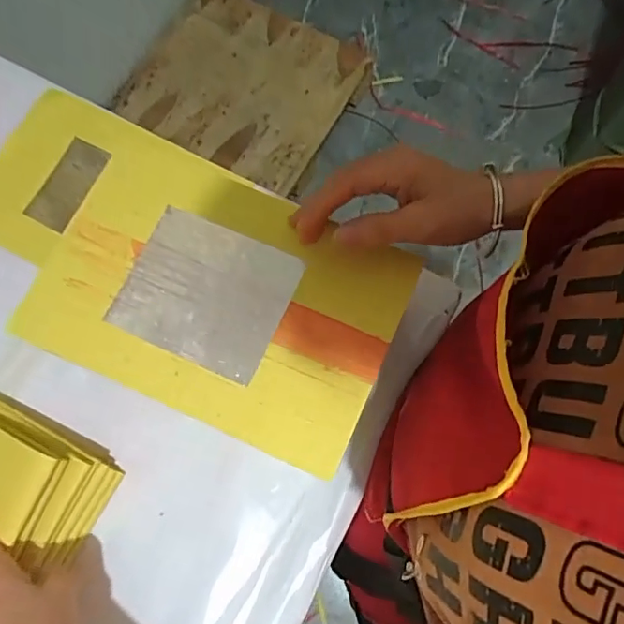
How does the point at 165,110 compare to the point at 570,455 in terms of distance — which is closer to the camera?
the point at 570,455

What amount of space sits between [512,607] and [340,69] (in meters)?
1.612

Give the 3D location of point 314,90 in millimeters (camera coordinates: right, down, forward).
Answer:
(8, -618, 1549)

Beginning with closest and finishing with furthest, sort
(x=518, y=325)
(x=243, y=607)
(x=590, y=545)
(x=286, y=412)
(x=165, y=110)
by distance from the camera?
(x=590, y=545)
(x=518, y=325)
(x=286, y=412)
(x=243, y=607)
(x=165, y=110)

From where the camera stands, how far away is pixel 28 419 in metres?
0.443

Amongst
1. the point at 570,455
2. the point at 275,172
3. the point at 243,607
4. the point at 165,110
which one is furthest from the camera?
the point at 165,110

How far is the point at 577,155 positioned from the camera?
1.399 m

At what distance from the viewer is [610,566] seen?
0.156m

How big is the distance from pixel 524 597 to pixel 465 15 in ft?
6.048

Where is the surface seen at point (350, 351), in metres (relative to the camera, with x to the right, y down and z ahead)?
(0.025, 0.025, 0.343)

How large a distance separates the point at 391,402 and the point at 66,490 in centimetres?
26.6

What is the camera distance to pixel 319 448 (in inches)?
13.11

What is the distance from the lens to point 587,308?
0.696ft

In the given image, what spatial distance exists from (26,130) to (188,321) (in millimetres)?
306

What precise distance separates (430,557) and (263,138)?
4.619 feet

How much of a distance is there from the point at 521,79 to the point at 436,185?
62.81 inches

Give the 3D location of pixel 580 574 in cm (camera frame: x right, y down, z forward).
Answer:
(8.3, 8.1, 16.2)

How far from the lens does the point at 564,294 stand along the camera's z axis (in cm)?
22.8

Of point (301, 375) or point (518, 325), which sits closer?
point (518, 325)

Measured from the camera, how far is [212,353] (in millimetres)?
346

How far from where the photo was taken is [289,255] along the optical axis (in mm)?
364

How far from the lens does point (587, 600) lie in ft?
0.514

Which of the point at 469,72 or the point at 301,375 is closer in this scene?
the point at 301,375
